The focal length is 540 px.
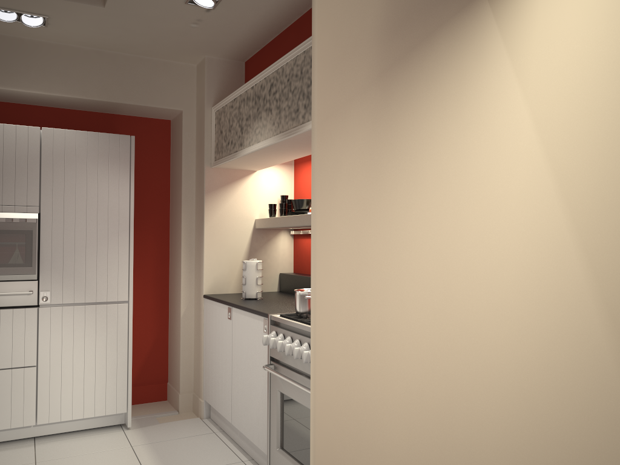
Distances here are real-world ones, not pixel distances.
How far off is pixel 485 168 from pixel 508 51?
0.15ft

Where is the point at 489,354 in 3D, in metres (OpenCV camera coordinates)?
(0.07, 0.05, 0.22)

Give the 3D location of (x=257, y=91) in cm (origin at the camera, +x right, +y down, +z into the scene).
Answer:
(-36, -94, 365)

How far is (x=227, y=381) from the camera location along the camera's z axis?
154 inches

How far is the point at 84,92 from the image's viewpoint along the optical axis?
169 inches

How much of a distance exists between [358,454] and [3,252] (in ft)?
13.3

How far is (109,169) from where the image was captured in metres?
4.08

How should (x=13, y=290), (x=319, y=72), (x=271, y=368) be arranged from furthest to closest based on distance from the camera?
(x=13, y=290)
(x=271, y=368)
(x=319, y=72)

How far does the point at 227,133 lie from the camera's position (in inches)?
164

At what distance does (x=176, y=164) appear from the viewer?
15.9 ft

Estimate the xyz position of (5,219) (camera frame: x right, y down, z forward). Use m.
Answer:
(-2.13, -0.07, 3.76)

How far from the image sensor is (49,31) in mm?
3979

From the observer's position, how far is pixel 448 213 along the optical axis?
0.24 meters

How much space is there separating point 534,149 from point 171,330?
498cm

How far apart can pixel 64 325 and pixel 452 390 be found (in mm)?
4170

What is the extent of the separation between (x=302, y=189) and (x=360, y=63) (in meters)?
4.40

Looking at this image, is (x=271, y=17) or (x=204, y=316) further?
(x=204, y=316)

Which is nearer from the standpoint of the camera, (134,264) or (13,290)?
(13,290)

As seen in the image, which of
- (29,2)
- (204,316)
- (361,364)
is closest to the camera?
(361,364)

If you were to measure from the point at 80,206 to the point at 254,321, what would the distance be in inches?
64.2

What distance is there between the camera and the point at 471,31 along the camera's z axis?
0.75 feet

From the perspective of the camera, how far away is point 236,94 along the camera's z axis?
13.1ft
